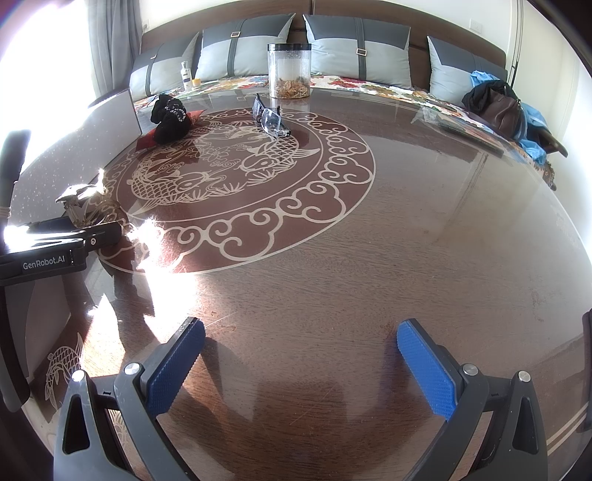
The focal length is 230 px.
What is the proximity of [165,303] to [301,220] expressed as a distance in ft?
0.350

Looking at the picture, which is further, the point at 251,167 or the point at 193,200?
the point at 251,167

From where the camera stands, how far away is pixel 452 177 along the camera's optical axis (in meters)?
0.206

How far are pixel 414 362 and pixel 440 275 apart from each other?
0.072 meters

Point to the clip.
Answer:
(83, 202)

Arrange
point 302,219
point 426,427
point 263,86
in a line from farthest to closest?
point 263,86, point 302,219, point 426,427

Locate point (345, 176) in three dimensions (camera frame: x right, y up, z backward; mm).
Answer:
(40, 70, -193)

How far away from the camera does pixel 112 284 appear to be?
0.125 meters

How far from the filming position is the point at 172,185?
0.190 m

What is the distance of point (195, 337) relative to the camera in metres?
0.096

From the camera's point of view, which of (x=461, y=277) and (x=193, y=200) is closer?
(x=461, y=277)

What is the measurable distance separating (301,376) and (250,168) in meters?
0.178

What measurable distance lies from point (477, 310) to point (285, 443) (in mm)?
140

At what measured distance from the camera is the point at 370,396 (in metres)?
0.091

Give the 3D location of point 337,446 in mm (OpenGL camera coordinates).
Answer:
(17, -89, -76)

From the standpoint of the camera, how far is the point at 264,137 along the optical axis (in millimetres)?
243

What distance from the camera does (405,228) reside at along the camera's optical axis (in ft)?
0.512

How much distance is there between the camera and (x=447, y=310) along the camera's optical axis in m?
0.117
